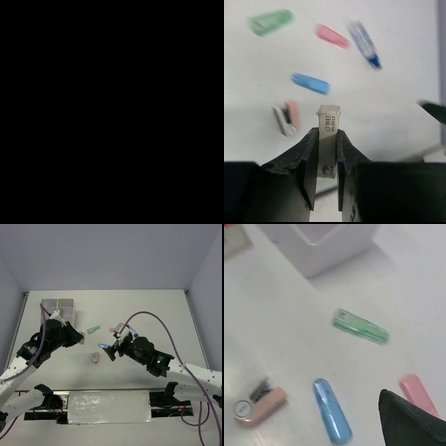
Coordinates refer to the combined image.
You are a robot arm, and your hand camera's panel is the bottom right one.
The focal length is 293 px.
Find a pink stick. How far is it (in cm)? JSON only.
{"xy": [420, 395], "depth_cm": 38.5}
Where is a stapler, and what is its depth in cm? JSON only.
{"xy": [258, 405], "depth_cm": 34.4}
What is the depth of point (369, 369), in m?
0.407
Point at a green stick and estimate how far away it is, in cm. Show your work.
Location: (359, 326)
Edge pixels: (334, 316), (387, 340)
Size in the image = √((387 - 334)² + (340 - 316)²) = 58 px
Physical size ≈ 8.6 cm
Distance = focal length × physical size / size in the image = 293 × 8.6 / 58 = 43.4 cm
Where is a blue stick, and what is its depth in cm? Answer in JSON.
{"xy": [331, 410], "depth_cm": 36.1}
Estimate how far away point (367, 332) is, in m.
0.425
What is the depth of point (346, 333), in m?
0.431
